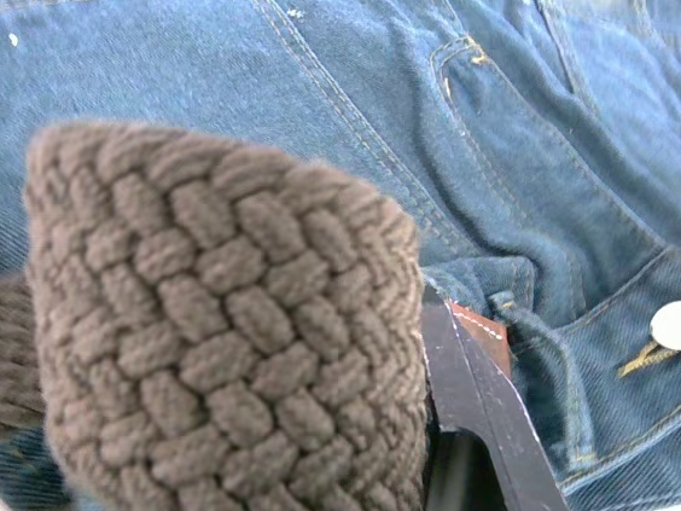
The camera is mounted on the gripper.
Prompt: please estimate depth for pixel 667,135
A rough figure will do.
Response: Looks like 28 centimeters.

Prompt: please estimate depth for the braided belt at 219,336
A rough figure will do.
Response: Looks like 6 centimeters.

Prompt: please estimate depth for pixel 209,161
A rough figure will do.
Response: Looks like 6 centimeters.

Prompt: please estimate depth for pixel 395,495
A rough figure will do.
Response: Looks like 6 centimeters.

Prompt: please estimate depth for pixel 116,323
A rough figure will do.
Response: Looks like 6 centimeters.

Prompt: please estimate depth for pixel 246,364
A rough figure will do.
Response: Looks like 6 centimeters.

